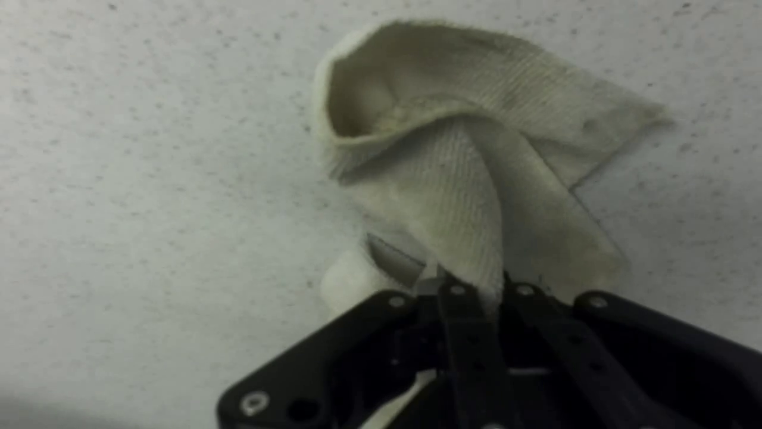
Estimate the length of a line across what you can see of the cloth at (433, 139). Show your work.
True size ≈ 11.5 cm
Edge pixels: (314, 82), (589, 215)
Size in pixels = √((589 − 314)² + (215 − 82)²) = 305 px
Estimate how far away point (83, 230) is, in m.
0.195
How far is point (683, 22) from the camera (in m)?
0.134
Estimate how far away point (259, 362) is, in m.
0.234
